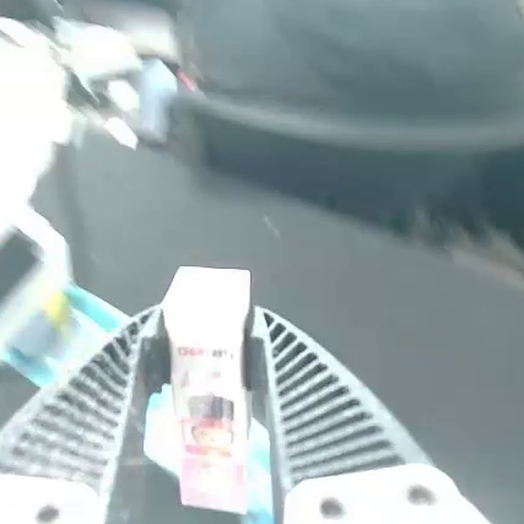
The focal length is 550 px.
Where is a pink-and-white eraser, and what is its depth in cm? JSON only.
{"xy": [206, 389], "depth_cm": 12.8}
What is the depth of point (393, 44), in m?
0.562
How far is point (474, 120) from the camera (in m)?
0.590
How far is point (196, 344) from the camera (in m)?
0.123
